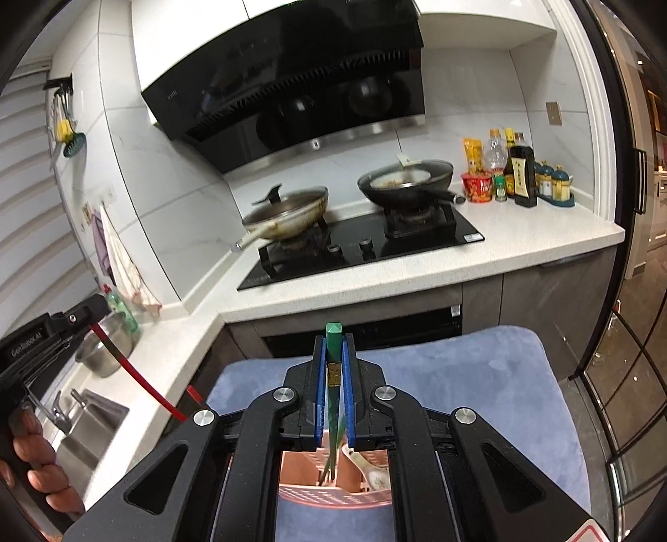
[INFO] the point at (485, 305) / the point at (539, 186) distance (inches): 24.5
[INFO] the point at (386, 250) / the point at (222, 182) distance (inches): 32.7
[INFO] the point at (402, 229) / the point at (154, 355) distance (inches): 33.8
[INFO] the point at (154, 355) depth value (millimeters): 603
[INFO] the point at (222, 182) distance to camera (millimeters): 1056
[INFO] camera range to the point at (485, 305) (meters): 0.615
